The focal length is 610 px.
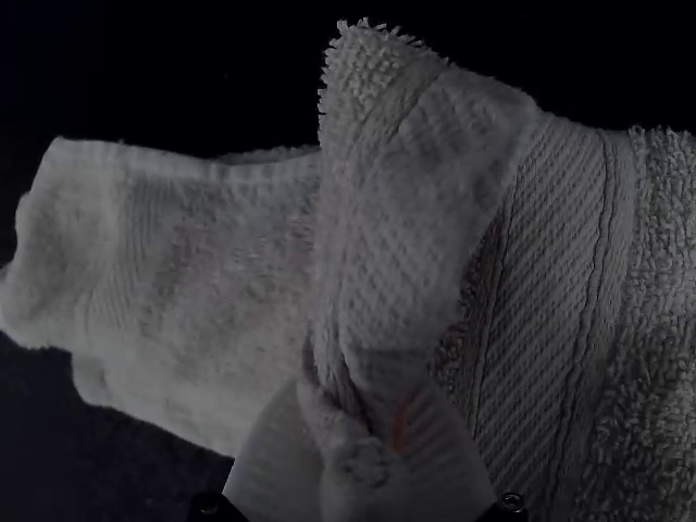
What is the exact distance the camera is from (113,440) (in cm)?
25.8

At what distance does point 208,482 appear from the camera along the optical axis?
221 millimetres

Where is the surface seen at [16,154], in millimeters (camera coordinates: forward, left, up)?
(305, 208, 72)

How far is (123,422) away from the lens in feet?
0.823

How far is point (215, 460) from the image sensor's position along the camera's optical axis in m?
0.215

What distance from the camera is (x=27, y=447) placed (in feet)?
1.083

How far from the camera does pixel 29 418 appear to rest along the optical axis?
32.0 cm

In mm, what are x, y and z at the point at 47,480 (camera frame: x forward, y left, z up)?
(317, 200, -135)

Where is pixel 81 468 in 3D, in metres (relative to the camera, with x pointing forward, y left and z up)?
(0.284, 0.153, -0.109)

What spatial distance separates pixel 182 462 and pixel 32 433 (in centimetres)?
16.7

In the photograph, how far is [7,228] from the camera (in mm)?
317

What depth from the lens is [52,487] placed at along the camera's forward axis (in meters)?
0.314

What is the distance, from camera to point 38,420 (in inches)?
12.25
